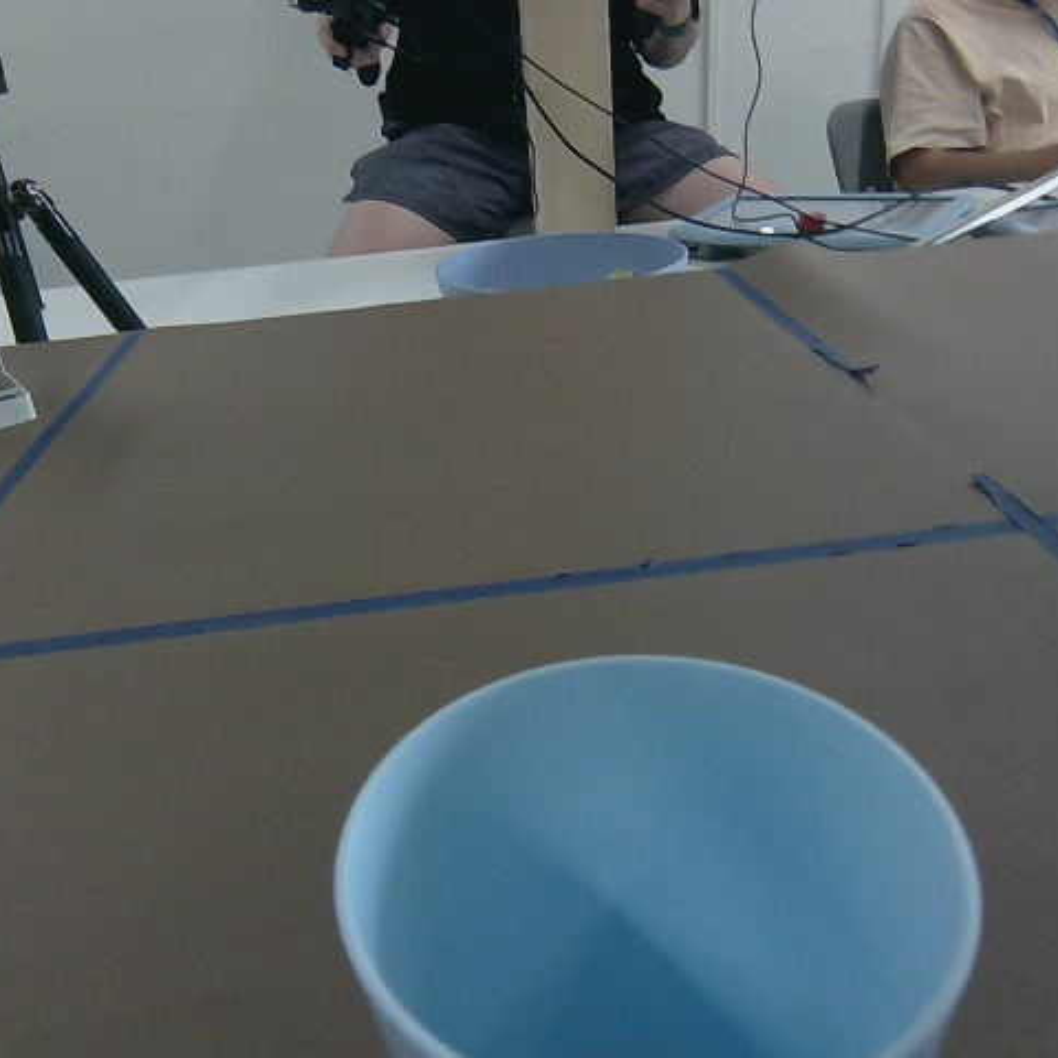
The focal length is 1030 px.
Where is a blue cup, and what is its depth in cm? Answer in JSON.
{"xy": [620, 858], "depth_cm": 17.4}
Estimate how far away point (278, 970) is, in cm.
21.9
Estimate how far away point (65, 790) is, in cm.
27.7
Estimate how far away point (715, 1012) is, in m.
0.173
